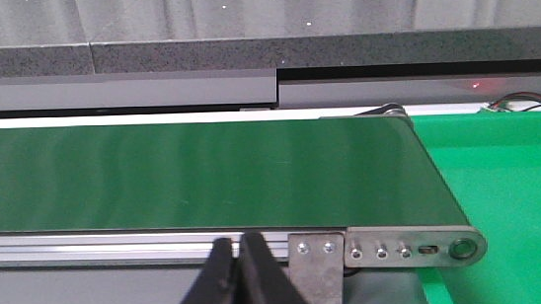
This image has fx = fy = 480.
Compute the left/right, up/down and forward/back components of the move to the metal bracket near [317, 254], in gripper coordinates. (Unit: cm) 5 centimetres to the right, then 10 centimetres down, then 16 centimetres forward
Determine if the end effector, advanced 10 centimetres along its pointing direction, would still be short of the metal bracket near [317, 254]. Yes
